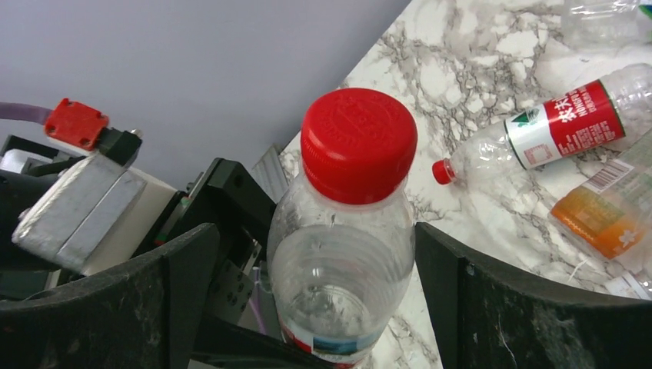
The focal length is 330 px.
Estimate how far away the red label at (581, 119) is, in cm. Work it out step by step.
Actual size ≈ 6.0 cm
Edge pixels: (570, 92), (593, 147)
Size in the image = √((593 − 570)² + (147 − 92)²) = 60 px
Distance from the camera = focal length × actual size / size in the image = 330 × 6.0 / 60 = 33.0 cm
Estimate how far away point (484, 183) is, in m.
0.43
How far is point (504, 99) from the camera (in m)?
0.45
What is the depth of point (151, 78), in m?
0.63
